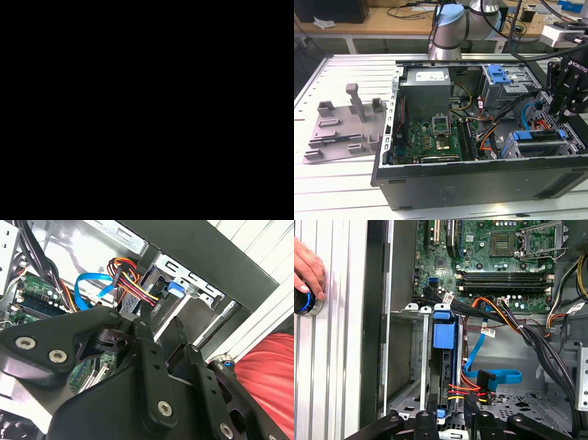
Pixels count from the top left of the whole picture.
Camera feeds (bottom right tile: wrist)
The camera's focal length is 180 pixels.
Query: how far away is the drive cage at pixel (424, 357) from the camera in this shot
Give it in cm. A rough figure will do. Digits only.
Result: 20
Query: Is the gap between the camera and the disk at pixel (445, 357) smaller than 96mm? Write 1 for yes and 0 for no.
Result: 0
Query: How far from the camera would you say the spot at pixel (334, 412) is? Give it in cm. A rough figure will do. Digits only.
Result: 39
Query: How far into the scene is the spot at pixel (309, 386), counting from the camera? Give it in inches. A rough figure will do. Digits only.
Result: 16
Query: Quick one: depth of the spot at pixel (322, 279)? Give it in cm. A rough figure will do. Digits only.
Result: 38
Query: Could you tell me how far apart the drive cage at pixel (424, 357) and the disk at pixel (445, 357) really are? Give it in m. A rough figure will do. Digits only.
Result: 0.02
